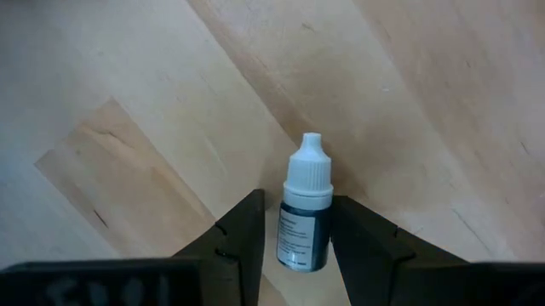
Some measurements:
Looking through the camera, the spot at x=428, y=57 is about 9.9 centimetres away.
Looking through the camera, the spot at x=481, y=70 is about 10.0 centimetres away.
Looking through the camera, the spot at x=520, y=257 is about 11.6 centimetres away.
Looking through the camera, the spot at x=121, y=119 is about 10.4 centimetres away.
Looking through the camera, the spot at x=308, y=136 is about 9.5 centimetres away.
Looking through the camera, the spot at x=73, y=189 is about 10.9 centimetres away.
